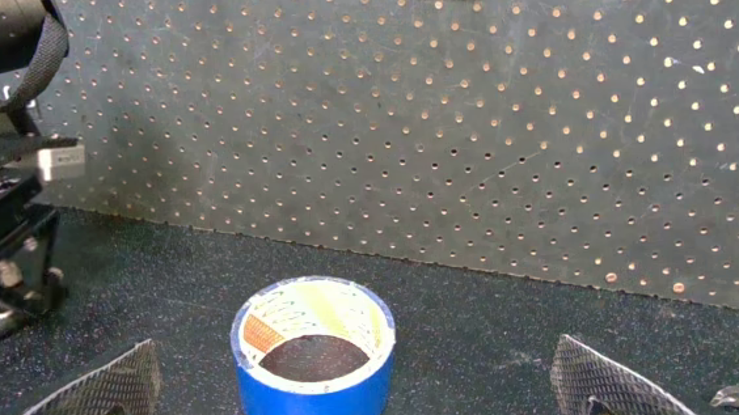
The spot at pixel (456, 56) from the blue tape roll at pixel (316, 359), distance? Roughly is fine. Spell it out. twenty-three centimetres
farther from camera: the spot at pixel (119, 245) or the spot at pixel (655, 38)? the spot at pixel (119, 245)
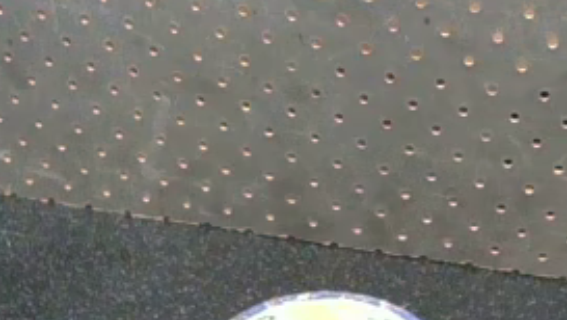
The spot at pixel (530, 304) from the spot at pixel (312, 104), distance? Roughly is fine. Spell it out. fifteen centimetres
